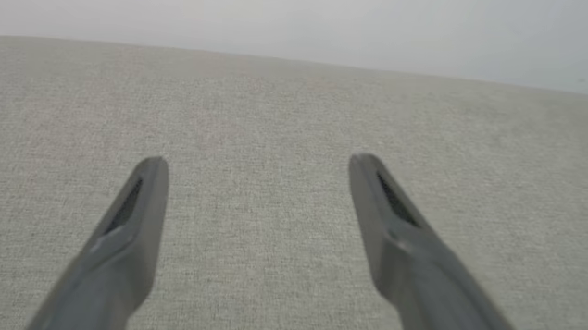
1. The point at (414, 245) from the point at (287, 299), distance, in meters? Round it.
0.18 m.
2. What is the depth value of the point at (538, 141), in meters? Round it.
0.41 m.
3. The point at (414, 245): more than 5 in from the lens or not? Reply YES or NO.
NO.
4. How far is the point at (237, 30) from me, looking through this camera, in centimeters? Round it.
63 cm.
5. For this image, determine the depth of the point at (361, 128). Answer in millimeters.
379 mm.
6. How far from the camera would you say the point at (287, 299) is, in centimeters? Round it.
25 cm.
